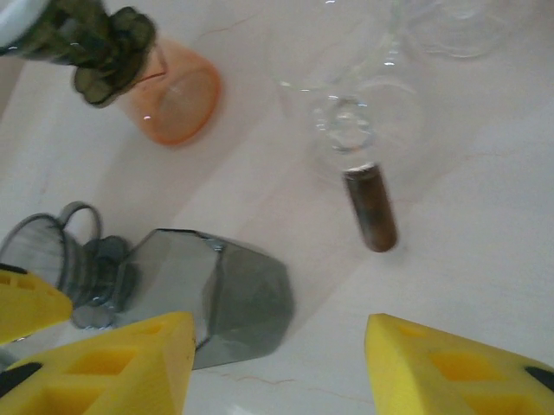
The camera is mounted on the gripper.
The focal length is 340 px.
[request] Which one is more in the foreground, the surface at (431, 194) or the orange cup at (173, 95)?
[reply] The surface at (431, 194).
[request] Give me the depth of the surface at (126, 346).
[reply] 71 millimetres.
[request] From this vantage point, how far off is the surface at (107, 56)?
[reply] 276 millimetres.
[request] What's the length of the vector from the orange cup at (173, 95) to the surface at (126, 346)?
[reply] 360 millimetres.
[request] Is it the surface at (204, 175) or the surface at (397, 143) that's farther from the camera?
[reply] The surface at (204, 175).
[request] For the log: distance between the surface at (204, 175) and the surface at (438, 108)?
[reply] 213 millimetres.
